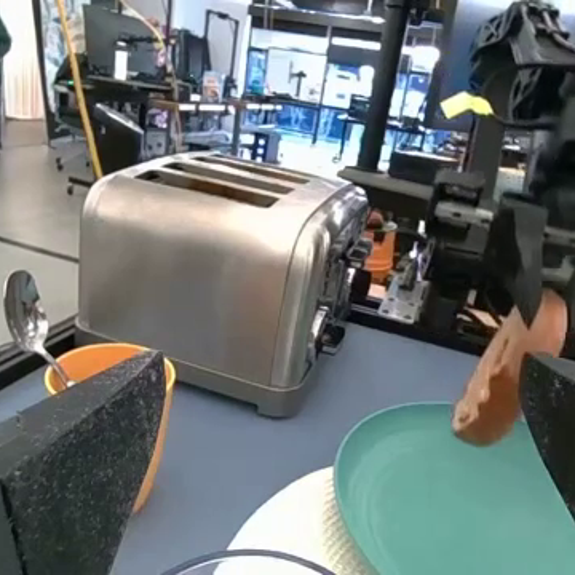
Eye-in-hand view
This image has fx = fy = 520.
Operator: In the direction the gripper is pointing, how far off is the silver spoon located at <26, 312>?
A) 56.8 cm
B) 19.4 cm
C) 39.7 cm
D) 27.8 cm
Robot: B)
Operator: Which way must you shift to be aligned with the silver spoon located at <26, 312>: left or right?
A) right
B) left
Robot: B)
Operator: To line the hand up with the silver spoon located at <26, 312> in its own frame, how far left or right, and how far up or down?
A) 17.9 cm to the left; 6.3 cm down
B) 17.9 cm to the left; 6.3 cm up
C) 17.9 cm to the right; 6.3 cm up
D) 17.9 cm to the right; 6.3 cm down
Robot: A)
